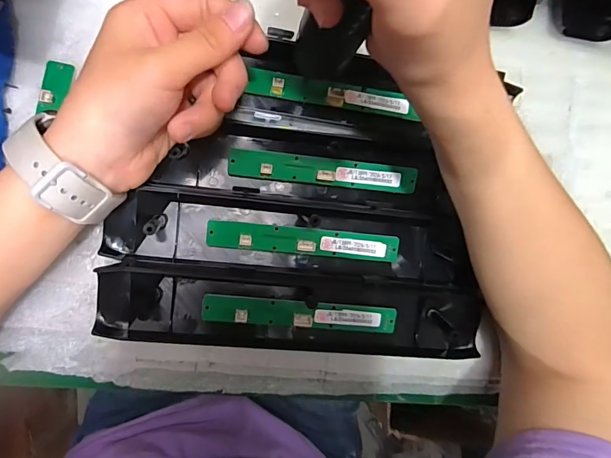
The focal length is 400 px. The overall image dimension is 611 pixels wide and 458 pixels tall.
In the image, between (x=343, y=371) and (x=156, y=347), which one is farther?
(x=343, y=371)

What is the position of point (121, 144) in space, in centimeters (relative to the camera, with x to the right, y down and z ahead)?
(-9.0, -4.1, 19.1)

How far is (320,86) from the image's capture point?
298 millimetres

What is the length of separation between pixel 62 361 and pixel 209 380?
100 mm

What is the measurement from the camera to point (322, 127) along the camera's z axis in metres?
0.308

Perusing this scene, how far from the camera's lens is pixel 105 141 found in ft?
0.606

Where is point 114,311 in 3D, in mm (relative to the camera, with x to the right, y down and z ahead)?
(-128, 55, 263)

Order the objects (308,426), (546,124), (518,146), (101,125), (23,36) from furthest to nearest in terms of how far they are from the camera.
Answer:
1. (308,426)
2. (546,124)
3. (23,36)
4. (518,146)
5. (101,125)

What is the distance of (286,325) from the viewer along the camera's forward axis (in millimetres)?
284

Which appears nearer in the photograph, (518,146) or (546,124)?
(518,146)

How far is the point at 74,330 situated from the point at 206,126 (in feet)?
0.548

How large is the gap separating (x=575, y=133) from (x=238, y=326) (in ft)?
1.034

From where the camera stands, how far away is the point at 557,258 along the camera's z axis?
0.768 ft

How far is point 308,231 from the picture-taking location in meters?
0.290

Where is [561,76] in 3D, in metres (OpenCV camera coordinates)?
(0.211, -0.126, 0.350)

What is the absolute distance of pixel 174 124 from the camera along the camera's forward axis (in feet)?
0.665

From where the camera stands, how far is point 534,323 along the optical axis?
0.830 ft

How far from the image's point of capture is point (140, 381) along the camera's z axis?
278mm

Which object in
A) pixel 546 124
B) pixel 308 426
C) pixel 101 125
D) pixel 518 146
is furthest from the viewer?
pixel 308 426

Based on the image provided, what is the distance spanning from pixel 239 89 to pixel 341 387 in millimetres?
225

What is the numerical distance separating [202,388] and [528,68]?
358 mm

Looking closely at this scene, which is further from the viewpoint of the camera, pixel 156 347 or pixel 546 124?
pixel 546 124

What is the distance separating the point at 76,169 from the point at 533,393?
0.983ft
